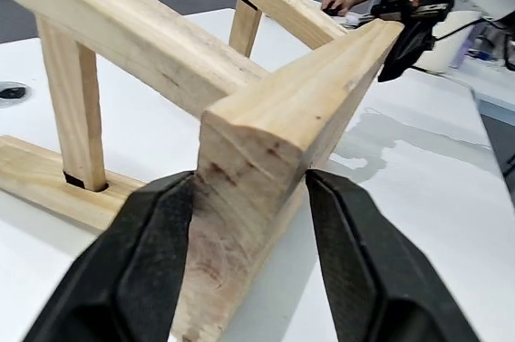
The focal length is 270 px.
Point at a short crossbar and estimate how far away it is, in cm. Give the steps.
Position in the image: (72, 116)
Endpoints: (53, 105), (99, 97)
Apparent size = √((99 - 53)² + (105 - 97)²) = 47 px
Actual size ≈ 2.7 cm
Depth = focal length × actual size / apparent size = 270 × 2.7 / 47 = 15.5 cm
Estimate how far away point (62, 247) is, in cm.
18.0
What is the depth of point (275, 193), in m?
0.081
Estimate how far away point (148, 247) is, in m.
0.062
